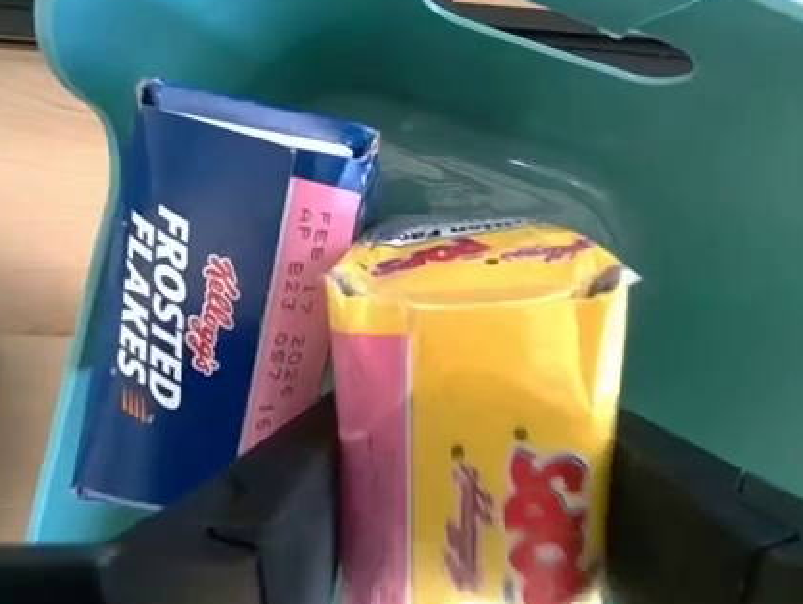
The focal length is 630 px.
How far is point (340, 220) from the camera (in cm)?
9.9
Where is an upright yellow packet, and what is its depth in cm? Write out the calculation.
Position in the image: (481, 414)
Edges: (340, 442), (613, 442)
Apparent size = 613 - 340 = 273 px
True size ≈ 3.7 cm
Depth = focal length * true size / apparent size = 630 * 3.7 / 273 = 8.5 cm
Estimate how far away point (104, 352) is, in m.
0.11
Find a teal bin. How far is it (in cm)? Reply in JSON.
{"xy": [798, 260], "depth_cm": 14.9}
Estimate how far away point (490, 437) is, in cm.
8.0
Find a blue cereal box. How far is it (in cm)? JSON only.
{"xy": [212, 347], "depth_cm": 10.0}
